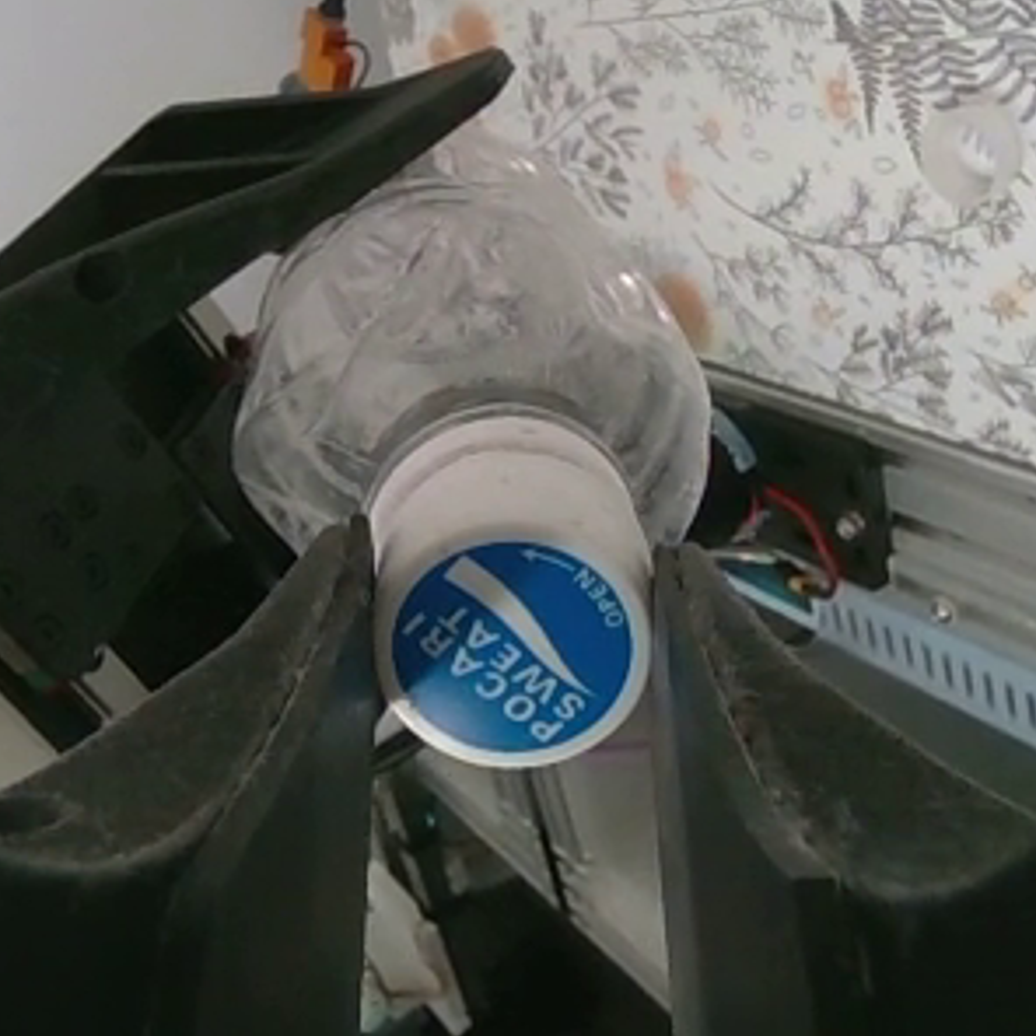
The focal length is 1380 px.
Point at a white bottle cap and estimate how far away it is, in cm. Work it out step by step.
Position in the image: (512, 551)
Edges: (502, 413), (521, 763)
Size in the image = √((521 − 502)² + (763 − 413)²) = 351 px
Physical size ≈ 3.7 cm
Depth = focal length × physical size / size in the image = 1380 × 3.7 / 351 = 14.5 cm
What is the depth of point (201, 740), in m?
0.088
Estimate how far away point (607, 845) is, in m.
1.019
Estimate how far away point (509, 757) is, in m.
0.146
